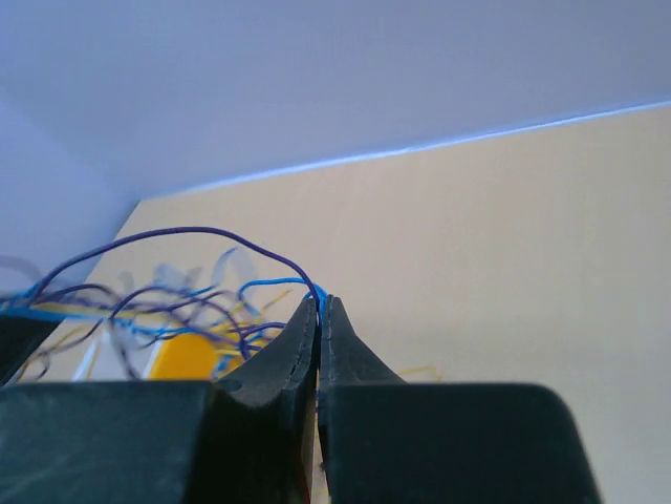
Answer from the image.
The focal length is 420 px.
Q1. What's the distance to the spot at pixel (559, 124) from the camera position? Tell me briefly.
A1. The camera sees the spot at pixel (559, 124) at a depth of 45.1 cm.

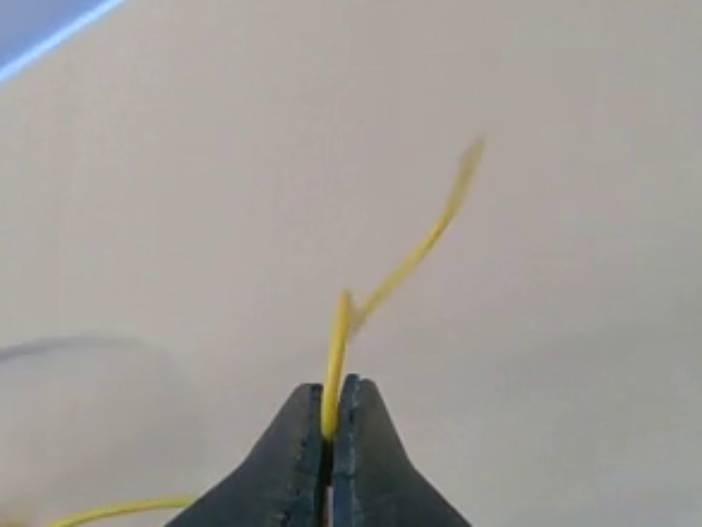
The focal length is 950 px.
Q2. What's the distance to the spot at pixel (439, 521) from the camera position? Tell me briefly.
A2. The camera sees the spot at pixel (439, 521) at a depth of 9.0 cm.

